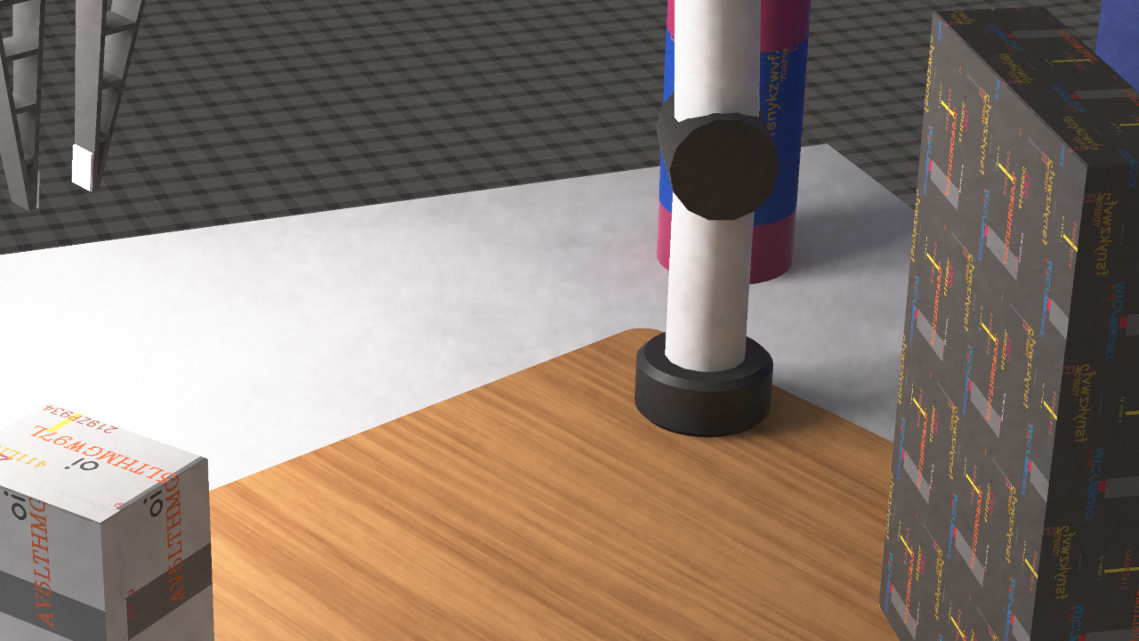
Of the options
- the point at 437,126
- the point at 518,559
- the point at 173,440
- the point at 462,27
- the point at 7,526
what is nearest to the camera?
the point at 7,526

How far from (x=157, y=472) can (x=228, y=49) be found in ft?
10.888

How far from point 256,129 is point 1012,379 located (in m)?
3.002

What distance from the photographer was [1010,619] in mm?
1146

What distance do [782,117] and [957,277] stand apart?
464 mm

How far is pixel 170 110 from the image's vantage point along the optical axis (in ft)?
13.440

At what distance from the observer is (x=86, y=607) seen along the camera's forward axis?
3.541ft

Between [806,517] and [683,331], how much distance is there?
0.135 metres

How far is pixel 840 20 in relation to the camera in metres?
4.566

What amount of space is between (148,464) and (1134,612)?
422 millimetres

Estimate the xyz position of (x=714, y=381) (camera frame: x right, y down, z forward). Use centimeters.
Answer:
(8.1, 3.4, 147.2)

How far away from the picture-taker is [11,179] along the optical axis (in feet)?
4.605

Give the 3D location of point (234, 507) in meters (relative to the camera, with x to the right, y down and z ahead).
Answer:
(-0.177, 0.099, 1.401)

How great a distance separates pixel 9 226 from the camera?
3.683 meters

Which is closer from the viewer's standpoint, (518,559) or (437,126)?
(518,559)

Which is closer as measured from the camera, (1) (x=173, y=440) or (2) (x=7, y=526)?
(2) (x=7, y=526)

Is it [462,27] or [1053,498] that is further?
[462,27]

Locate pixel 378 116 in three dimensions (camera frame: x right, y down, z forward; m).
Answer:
(-0.295, -0.316, 4.101)

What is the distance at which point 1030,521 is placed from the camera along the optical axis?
1.115m

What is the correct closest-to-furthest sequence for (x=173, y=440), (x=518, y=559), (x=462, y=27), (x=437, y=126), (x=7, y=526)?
(x=7, y=526)
(x=518, y=559)
(x=173, y=440)
(x=437, y=126)
(x=462, y=27)

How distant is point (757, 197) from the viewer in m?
1.428

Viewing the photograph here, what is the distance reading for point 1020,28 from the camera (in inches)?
46.27

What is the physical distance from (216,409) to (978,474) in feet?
1.647
